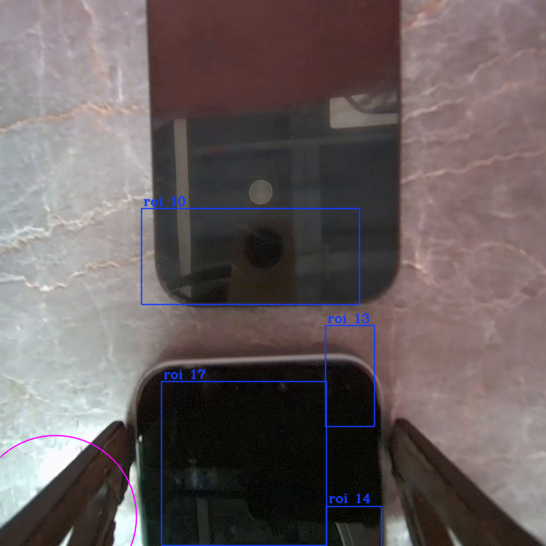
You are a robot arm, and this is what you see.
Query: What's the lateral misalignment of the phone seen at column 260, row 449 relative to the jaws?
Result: Right 0.1 in
